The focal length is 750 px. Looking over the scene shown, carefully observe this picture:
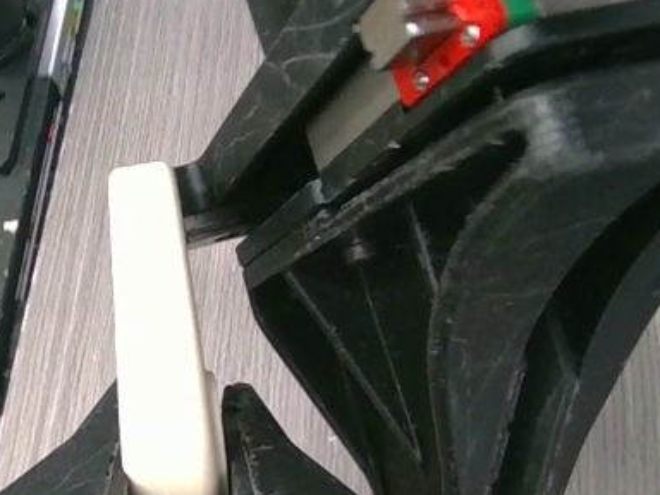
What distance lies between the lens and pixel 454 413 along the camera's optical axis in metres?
0.124

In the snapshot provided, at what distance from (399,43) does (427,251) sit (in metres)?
0.037

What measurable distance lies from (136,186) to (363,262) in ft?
0.147

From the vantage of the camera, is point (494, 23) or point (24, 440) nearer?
point (494, 23)

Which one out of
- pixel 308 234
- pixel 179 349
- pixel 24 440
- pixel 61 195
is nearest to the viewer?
pixel 179 349

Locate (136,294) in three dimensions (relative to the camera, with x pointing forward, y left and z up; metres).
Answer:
(0.106, 0.028, -0.007)

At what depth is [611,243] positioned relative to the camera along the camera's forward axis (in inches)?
4.82

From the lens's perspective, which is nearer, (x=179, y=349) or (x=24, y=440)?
(x=179, y=349)

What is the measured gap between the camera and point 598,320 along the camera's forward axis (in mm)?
128

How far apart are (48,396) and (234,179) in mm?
281

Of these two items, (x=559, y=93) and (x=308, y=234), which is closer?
(x=559, y=93)

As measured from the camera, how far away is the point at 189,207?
15.1 cm

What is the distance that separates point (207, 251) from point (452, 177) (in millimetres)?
306

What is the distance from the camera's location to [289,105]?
11.0cm

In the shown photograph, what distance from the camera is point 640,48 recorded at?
3.48 inches

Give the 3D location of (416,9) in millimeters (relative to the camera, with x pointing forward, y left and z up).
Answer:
(84, -9, 25)

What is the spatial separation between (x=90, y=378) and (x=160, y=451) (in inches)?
11.81

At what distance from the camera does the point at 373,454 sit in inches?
6.40

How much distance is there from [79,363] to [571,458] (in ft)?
0.950

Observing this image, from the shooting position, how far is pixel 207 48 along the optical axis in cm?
44.5

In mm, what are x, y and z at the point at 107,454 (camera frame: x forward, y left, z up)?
(95, 30, -28)

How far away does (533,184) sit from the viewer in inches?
3.23

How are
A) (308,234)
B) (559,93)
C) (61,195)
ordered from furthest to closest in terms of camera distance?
1. (61,195)
2. (308,234)
3. (559,93)
